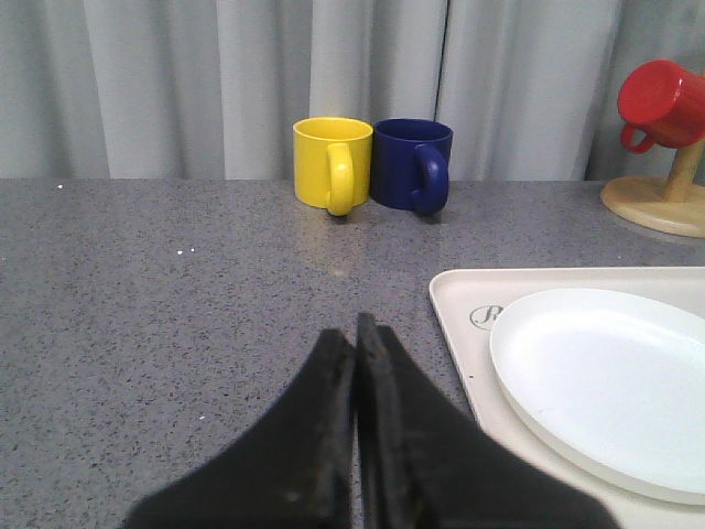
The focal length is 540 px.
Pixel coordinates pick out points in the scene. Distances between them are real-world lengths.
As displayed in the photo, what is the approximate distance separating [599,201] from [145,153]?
54.3 cm

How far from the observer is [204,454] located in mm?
302

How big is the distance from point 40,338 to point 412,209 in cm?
37.5

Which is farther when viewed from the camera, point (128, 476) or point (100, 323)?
point (100, 323)

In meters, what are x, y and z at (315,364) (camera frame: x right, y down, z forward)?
(-0.007, 0.024, 0.102)

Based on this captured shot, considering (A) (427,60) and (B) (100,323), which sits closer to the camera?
(B) (100,323)

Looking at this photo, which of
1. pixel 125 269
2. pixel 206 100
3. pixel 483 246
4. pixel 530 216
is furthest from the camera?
pixel 206 100

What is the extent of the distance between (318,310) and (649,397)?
236mm

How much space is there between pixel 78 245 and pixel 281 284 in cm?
20.5

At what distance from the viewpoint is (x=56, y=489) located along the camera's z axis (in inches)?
11.06

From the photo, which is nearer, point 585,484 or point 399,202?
point 585,484

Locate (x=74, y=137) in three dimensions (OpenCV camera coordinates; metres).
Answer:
(-0.342, -0.126, 0.666)

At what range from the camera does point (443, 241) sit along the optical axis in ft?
1.770

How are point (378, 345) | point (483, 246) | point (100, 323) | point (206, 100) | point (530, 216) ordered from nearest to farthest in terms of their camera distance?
point (378, 345), point (100, 323), point (483, 246), point (530, 216), point (206, 100)

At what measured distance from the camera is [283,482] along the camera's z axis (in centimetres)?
6.3

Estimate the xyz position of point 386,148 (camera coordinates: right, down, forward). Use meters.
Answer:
(0.035, -0.099, 0.584)

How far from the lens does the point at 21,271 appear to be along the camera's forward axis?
1.527ft

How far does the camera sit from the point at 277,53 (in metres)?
0.619

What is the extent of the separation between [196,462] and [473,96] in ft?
1.660

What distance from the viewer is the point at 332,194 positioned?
21.79 inches

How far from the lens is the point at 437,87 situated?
63.6 centimetres

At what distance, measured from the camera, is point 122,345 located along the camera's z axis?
38.4cm

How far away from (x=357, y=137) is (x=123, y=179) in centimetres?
29.0
